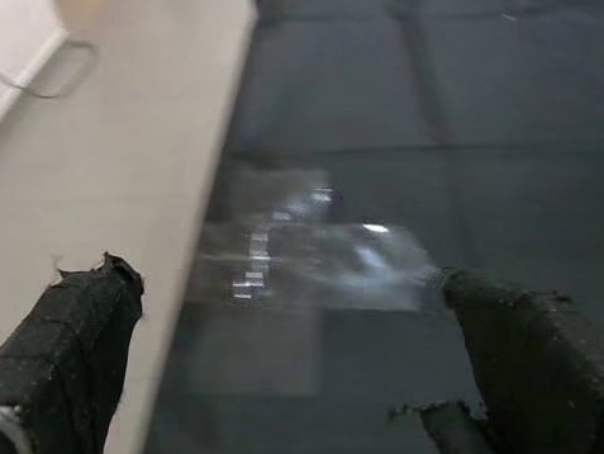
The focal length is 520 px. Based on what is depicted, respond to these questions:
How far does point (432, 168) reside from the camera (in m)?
0.33

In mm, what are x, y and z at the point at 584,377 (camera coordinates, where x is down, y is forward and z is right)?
(19, 68, 35)

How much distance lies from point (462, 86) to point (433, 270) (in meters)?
0.19

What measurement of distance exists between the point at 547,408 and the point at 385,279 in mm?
197

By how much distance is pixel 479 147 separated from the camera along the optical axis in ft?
1.13

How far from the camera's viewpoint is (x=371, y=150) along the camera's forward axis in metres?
0.35

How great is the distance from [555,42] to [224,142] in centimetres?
29.4

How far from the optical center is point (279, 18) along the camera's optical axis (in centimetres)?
49.8

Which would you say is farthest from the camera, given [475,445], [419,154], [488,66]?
[488,66]

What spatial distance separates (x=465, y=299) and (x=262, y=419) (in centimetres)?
14.8

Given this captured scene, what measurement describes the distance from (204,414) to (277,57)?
1.041 ft

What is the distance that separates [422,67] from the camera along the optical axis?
0.42m

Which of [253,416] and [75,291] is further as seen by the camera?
[253,416]

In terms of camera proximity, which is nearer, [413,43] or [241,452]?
[241,452]

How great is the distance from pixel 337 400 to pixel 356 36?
1.132 ft

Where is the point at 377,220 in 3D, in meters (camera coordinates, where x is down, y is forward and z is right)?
(-0.004, 0.301, 0.043)

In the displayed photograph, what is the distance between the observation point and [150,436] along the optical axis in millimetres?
216

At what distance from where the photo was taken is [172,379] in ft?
0.77

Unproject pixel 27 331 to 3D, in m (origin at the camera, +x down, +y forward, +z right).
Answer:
(0.015, 0.071, -0.039)

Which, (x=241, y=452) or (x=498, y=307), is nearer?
(x=498, y=307)

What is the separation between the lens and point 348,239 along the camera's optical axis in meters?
0.29

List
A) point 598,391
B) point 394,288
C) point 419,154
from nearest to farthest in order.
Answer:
point 598,391, point 394,288, point 419,154

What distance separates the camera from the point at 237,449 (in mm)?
212
